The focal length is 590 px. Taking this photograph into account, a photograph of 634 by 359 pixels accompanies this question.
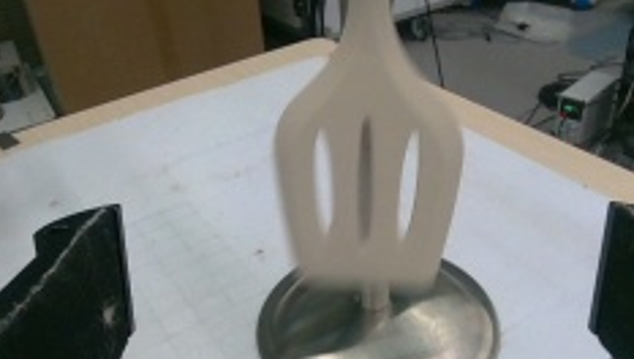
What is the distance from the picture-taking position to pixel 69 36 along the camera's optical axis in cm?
197.0

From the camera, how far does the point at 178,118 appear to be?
2.136 feet

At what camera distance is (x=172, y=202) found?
50.5cm

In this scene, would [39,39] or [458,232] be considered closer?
[458,232]

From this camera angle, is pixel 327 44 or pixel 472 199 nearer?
pixel 472 199

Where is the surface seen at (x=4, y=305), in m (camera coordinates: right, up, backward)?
(-0.036, -0.015, -0.066)

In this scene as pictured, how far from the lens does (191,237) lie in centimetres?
45.8

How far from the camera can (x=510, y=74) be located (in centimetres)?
216.6

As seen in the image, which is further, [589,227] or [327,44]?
[327,44]

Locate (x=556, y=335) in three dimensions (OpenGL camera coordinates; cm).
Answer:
(13.6, -8.9, -33.6)

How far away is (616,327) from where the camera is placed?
9.5 centimetres

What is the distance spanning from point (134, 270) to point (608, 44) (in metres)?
2.287

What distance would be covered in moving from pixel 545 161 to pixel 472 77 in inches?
67.81

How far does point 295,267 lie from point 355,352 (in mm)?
97

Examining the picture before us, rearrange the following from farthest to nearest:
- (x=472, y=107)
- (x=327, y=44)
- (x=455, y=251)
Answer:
(x=327, y=44) → (x=472, y=107) → (x=455, y=251)

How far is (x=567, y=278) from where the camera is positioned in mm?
373

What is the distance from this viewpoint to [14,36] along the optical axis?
100.23 inches

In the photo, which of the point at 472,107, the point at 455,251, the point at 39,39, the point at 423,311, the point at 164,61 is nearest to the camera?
the point at 423,311

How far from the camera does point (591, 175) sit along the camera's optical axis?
19.83 inches

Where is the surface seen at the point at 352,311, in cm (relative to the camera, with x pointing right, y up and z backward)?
(2.1, -8.1, -35.9)

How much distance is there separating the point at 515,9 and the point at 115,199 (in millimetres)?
2424

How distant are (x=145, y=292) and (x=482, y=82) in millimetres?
1913

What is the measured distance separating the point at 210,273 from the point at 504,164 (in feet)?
0.844
